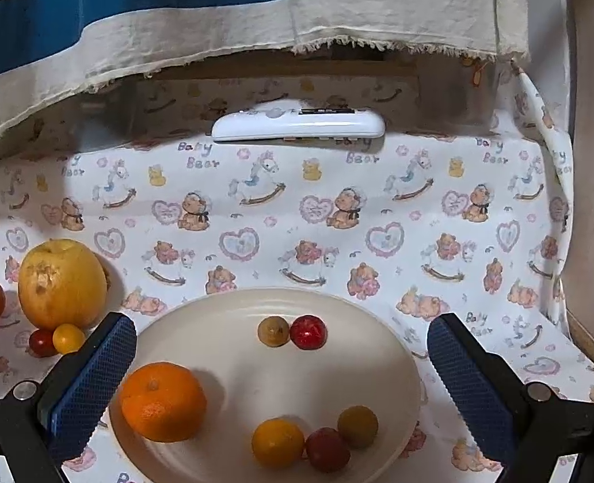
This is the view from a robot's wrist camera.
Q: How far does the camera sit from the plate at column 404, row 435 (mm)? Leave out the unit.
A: 162
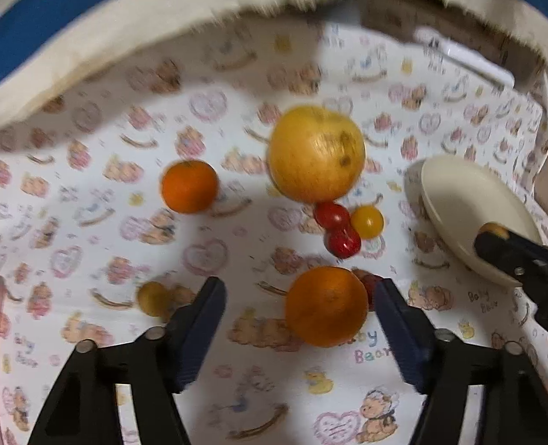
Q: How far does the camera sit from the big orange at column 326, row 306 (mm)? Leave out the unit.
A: 136
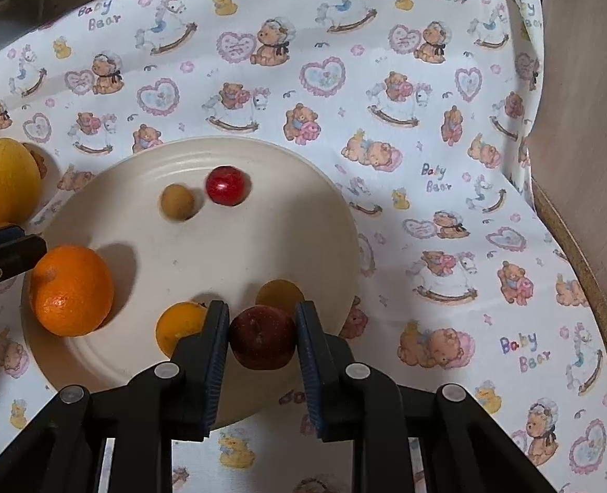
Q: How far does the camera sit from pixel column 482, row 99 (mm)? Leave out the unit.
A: 235
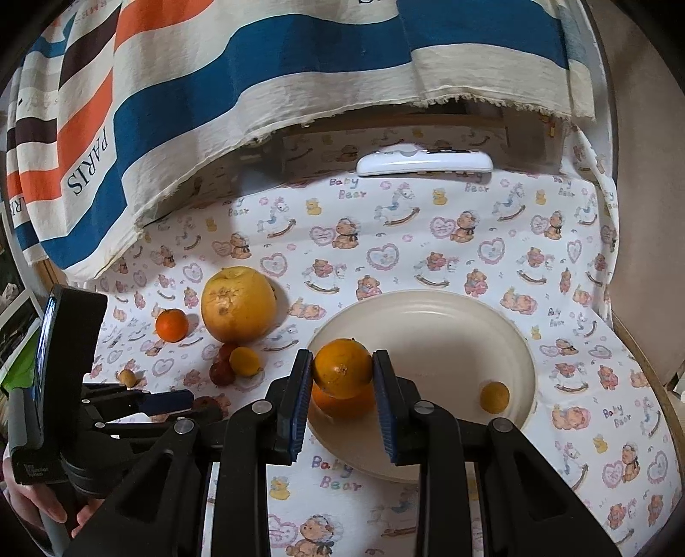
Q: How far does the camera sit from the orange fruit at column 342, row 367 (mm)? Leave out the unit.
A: 110
